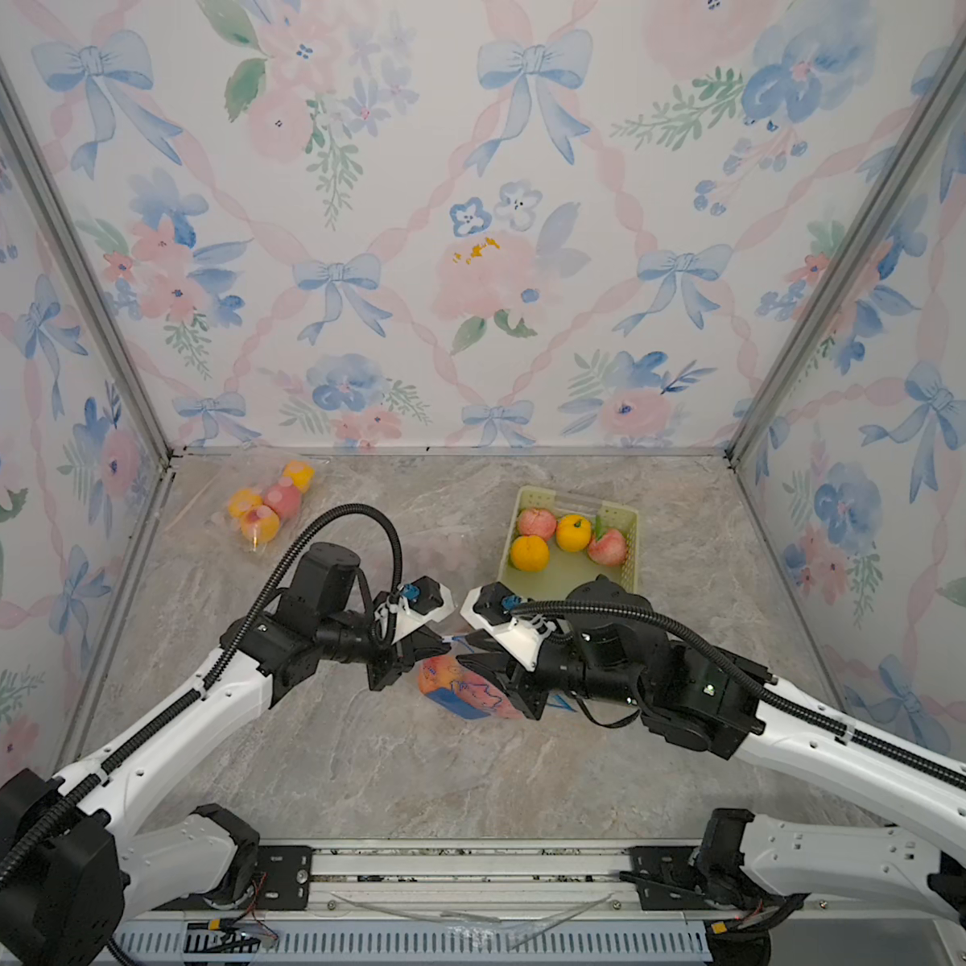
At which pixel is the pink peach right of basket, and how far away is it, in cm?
(609, 550), 100.7 cm
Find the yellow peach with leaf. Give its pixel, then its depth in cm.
(573, 533), 104.0 cm
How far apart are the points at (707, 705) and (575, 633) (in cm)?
11.5
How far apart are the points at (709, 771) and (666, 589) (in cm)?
29.8
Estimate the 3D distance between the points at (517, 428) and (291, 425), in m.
0.457
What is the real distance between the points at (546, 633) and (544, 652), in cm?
3.0
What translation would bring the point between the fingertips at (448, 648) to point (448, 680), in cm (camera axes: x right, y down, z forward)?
0.2, 5.2, 4.5
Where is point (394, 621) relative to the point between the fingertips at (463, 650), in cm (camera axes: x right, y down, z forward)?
-7.7, -4.0, -4.0
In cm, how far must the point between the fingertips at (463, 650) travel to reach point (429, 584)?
9.5
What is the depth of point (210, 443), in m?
1.241
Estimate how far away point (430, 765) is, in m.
0.845
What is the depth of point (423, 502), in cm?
114.5
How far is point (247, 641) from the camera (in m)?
0.573
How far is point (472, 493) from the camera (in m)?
1.163
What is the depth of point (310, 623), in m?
0.617
